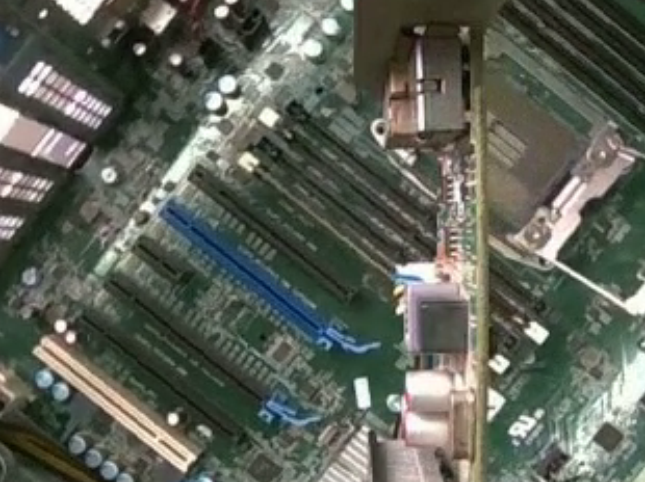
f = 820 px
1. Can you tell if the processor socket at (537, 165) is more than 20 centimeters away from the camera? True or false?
True.
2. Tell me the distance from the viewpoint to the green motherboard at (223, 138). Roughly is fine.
Roughly 37 centimeters.
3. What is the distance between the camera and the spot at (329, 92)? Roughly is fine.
Approximately 37 centimeters.
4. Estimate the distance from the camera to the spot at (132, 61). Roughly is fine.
Depth: 37 centimeters.
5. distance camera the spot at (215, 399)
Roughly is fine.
37 centimeters, roughly.
